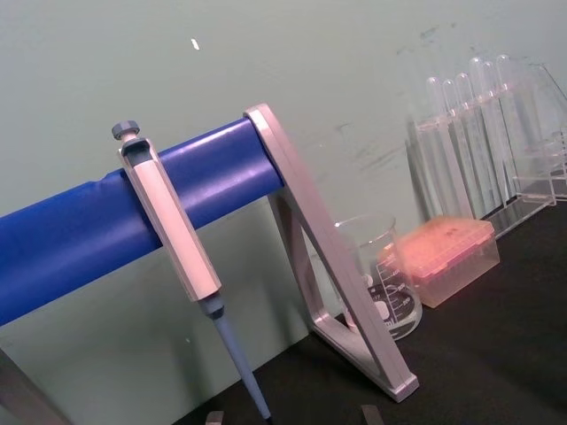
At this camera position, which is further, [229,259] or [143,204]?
[229,259]

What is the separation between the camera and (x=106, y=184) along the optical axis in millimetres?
242

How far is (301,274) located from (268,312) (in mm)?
93

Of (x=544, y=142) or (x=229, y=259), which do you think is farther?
(x=544, y=142)

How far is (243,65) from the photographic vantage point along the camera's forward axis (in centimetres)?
45.4

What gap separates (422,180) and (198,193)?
426mm

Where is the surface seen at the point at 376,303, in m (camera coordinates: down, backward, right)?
(0.112, -0.406, 0.107)

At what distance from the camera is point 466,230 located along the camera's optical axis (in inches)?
18.89

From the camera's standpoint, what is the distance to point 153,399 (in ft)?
1.417

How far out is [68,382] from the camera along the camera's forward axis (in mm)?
395

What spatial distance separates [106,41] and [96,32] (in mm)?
13

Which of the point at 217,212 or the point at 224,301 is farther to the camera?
the point at 224,301

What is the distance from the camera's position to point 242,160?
0.282 metres

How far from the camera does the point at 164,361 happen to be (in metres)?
0.434

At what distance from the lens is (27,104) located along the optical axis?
37.0cm

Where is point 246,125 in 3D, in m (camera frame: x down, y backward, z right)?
(-0.068, -0.292, -0.032)

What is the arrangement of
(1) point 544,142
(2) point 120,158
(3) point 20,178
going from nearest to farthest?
(2) point 120,158
(3) point 20,178
(1) point 544,142

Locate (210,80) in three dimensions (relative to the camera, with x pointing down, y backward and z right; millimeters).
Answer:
(-161, -440, -94)

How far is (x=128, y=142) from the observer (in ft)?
0.776

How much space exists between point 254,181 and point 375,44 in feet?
1.198

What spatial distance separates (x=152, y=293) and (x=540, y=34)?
2.672 ft

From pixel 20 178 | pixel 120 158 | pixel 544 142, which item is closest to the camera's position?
pixel 120 158

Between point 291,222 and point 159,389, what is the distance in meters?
0.270
